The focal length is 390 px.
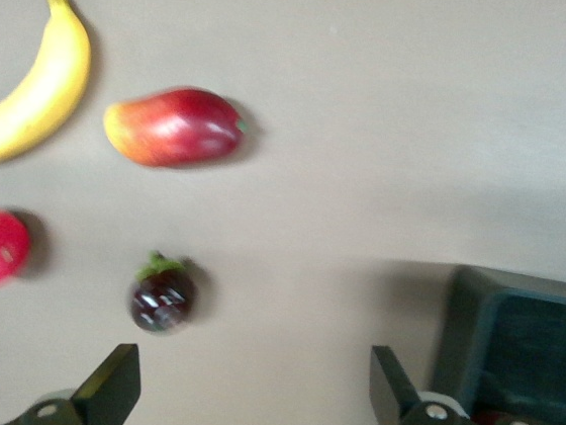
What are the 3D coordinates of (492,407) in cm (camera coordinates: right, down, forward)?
(19.1, 17.7, 35.3)

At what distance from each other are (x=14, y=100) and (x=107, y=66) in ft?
0.28

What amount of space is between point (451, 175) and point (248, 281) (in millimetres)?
206

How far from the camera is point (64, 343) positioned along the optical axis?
16.18 inches

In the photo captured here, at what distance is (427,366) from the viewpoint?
1.179 feet

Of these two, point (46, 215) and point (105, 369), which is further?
point (46, 215)

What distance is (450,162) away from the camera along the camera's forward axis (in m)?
0.34

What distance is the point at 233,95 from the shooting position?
35.4 centimetres

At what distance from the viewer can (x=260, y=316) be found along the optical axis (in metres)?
0.38

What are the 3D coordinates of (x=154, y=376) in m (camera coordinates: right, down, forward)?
(-0.134, 0.170, 0.400)

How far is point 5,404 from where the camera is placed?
1.415 ft

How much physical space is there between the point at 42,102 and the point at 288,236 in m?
0.25

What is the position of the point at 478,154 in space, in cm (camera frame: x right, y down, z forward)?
(16.5, -4.9, 33.1)

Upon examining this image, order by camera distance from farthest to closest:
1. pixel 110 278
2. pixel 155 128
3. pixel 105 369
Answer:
1. pixel 110 278
2. pixel 155 128
3. pixel 105 369

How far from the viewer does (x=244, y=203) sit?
0.36m

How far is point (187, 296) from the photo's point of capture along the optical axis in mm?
341

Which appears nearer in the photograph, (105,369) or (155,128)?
(105,369)

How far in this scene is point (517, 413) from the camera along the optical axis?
1.148 feet

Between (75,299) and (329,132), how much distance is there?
1.013 feet

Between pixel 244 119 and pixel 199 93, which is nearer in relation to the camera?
pixel 199 93

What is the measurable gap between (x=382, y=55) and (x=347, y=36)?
0.03m

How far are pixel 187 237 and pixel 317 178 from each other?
0.14 metres

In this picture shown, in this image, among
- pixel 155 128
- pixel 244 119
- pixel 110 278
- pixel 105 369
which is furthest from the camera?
pixel 110 278
